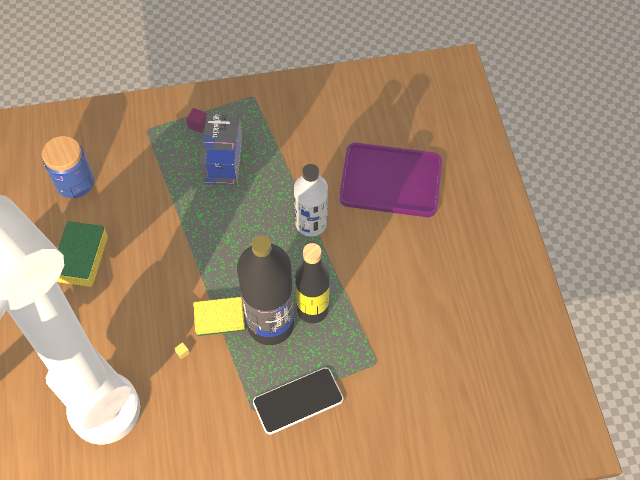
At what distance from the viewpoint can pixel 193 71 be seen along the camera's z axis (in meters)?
2.993

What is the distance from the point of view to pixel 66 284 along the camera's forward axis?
65.38 inches

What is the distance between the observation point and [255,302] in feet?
4.730

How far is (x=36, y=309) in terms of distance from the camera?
109.3cm

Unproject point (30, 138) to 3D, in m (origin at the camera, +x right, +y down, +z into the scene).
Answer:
(-0.605, -0.212, 1.822)

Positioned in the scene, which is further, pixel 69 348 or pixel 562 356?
pixel 562 356

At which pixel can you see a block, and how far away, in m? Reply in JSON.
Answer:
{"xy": [196, 120], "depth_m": 1.804}

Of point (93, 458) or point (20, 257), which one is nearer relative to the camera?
point (20, 257)

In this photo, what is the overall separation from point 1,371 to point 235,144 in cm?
60.8

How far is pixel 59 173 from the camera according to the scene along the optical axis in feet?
5.470

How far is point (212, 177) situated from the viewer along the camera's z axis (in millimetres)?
1742

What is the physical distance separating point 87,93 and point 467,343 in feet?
6.037

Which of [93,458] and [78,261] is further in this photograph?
[78,261]

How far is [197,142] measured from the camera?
5.960 ft

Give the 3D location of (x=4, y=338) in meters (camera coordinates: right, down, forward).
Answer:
(-0.582, 0.182, 1.608)

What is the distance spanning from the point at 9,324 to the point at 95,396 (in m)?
0.348

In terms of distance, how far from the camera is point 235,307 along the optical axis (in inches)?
63.26

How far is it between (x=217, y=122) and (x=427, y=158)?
43.5 centimetres
